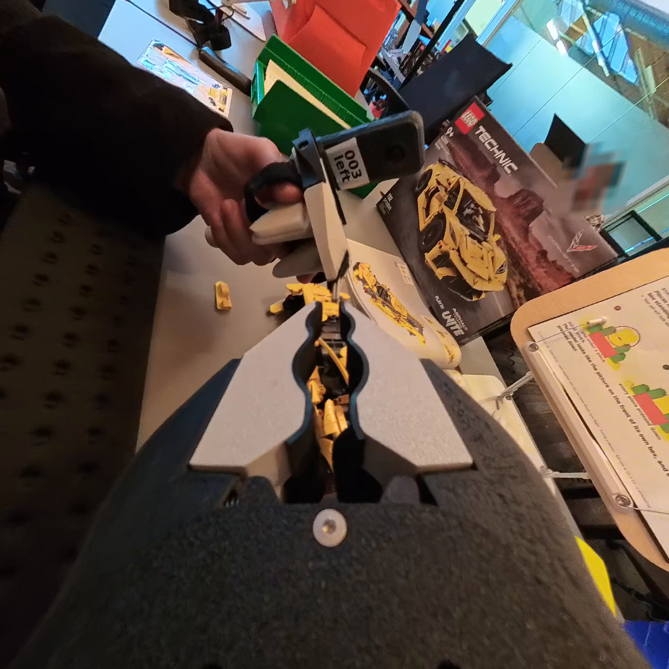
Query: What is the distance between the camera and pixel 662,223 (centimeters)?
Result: Estimated at 323.3 cm.
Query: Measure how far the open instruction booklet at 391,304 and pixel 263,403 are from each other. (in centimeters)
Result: About 43.0 cm.
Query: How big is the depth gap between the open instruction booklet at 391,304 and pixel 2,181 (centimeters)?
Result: Around 26.3 cm deeper.
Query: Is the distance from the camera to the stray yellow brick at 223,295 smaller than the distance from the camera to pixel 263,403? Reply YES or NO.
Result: NO
